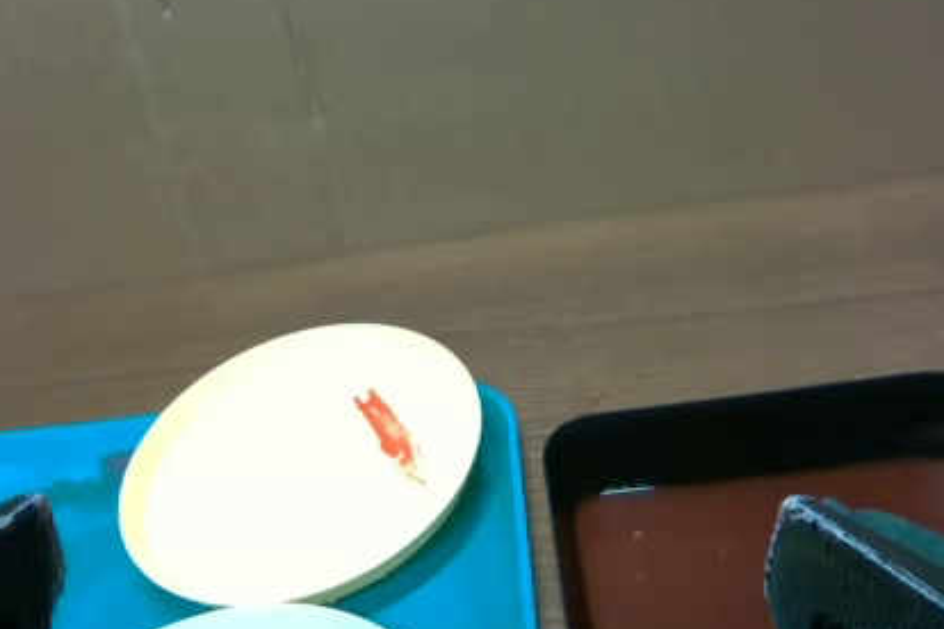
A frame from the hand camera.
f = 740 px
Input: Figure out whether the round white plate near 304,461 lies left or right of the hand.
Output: Left
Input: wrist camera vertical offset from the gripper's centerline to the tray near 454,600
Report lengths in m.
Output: 0.182 meters down
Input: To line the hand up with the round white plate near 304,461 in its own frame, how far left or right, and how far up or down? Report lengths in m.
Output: 0.059 meters left; 0.189 meters down
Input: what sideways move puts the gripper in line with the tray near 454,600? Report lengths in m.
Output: 0.017 meters right
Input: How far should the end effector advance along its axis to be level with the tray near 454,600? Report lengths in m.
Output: 0.148 meters
